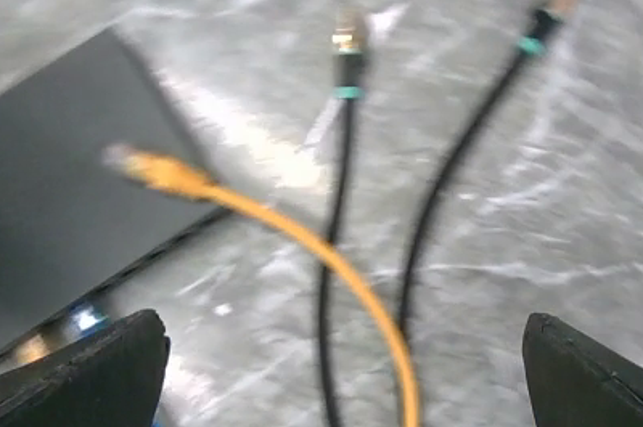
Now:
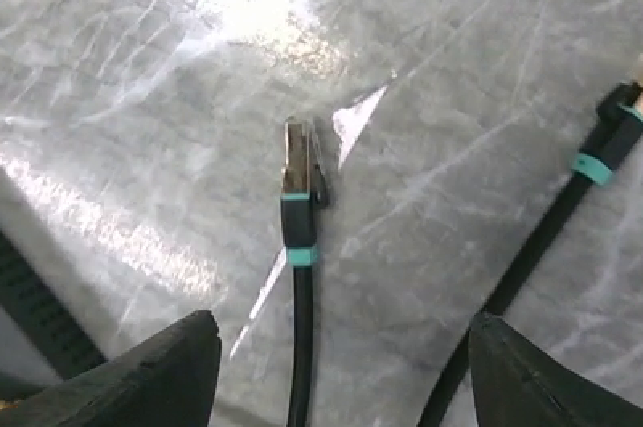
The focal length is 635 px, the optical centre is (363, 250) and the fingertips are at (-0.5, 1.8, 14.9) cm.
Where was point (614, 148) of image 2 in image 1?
[539, 31]
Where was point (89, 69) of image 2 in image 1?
out of view
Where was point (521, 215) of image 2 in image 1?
[486, 81]
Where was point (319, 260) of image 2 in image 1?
[357, 101]
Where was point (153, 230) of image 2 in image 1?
[251, 83]
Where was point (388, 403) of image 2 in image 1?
[399, 206]
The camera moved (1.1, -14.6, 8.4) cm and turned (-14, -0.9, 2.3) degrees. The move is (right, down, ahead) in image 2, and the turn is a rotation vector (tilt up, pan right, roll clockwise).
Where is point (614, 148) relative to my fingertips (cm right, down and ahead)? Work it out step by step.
Same point in image 1: (539, 31)
Lens distortion: small
Corrected for the turn = (539, 31) rotated by (14, 0.9, -2.3) degrees = (560, -173)
Shift in y = -173 − 148 = -321 px
Pixels from centre = -173 − 250 = -423 px
Depth = (focal length × move down − pixels from centre × move ahead) ÷ shift = (635 × (-14.6) − (-423) × 8.4) ÷ (-321) = (-9271 − (-3553.2)) ÷ (-321) = -5717.8 ÷ (-321) = 17.8 cm
Right of the camera = (x − centre x) × depth ÷ focal length = (614 − 363) × 17.8 ÷ 635 = 7.0 cm
Down from the camera = (y − centre y) × depth ÷ focal length = (148 − 250) × 17.8 ÷ 635 = -2.9 cm
From the fingertips = (right, down, depth) − fingertips = (7.0, -2.9, 17.8) − (-0.5, 1.8, 14.9) = (7.5, -4.7, 2.9) cm
Would the fingertips close on that exact spot? no
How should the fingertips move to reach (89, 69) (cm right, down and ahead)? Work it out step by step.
Same point in image 1: out of view, so can't triangulate
Depth ≈ 18.8 cm
Right of the camera = (x − centre x) × depth ÷ focal length = (89 − 363) × 18.8 ÷ 635 = -8.1 cm
Down from the camera = (y − centre y) × depth ÷ focal length = (69 − 250) × 18.8 ÷ 635 = -5.4 cm
From the fingertips = (right, down, depth) − fingertips = (-8.1, -5.4, 18.8) − (-0.5, 1.8, 14.9) = (-7.6, -7.2, 3.9) cm
Would the fingertips close on that exact spot? no
